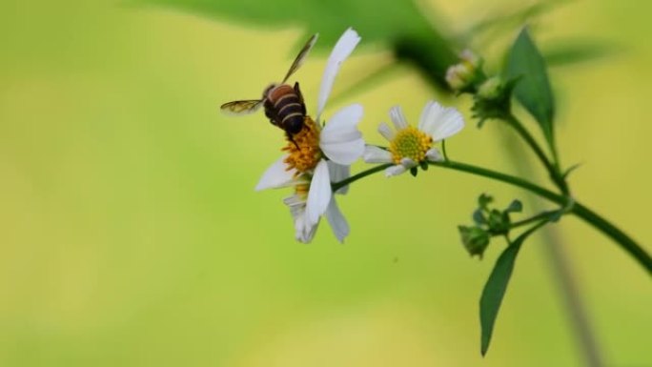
Operator: In the actual world, the white daisy flower seen at (320, 156) is how far from the green leaf seen at (499, 287) in cm? A rough figure will do. Just the number.
Robot: 3
Operator: How far into the scene is the white daisy flower seen at (320, 156), counting from the camera in cm? A rough figure will do. Just the number.
Robot: 22
Operator: What would a ruler say the white daisy flower seen at (320, 156) is, lengthwise in cm? A rough figure will do. Just the number.
Robot: 3
